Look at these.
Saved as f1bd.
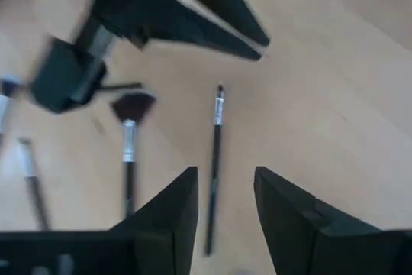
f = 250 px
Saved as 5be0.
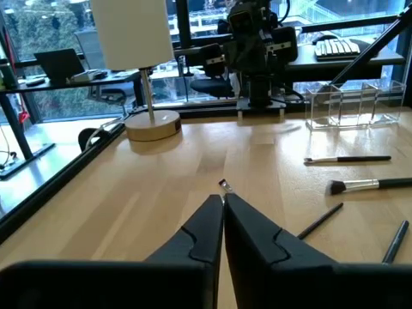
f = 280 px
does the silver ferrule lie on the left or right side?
Right.
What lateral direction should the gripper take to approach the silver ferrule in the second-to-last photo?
Left.
